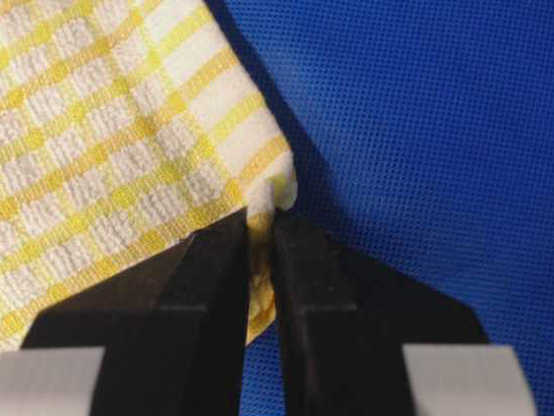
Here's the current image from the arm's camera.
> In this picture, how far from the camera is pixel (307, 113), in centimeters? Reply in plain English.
In camera coordinates, pixel (307, 113) has a depth of 17.3 cm.
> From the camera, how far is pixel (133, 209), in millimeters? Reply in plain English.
The distance between the lens and pixel (133, 209) is 170 mm.
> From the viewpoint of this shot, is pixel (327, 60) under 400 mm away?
Yes
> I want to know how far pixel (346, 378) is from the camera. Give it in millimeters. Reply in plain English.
The distance between the lens and pixel (346, 378) is 74 mm.
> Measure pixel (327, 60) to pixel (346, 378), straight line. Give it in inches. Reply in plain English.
The distance separating pixel (327, 60) and pixel (346, 378) is roughly 4.6 in.
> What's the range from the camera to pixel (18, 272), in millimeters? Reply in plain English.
From the viewpoint of this photo, pixel (18, 272) is 166 mm away.
